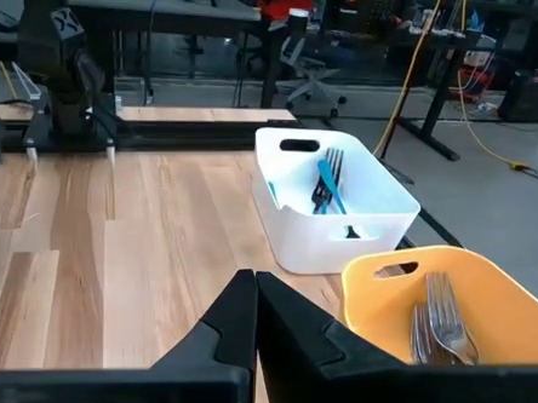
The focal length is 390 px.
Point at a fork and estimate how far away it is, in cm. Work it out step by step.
Position in the image: (447, 326)
Endpoints: (430, 327), (459, 316)
Span in pixels = √((459 − 430)² + (327 − 316)²) = 31 px
Actual span ≈ 2.8 cm
Depth = focal length × actual span ÷ span in pixels = 390 × 2.8 ÷ 31 = 35.2 cm
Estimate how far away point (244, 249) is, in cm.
43.5
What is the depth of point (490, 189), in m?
2.531
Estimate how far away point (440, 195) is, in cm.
240.3
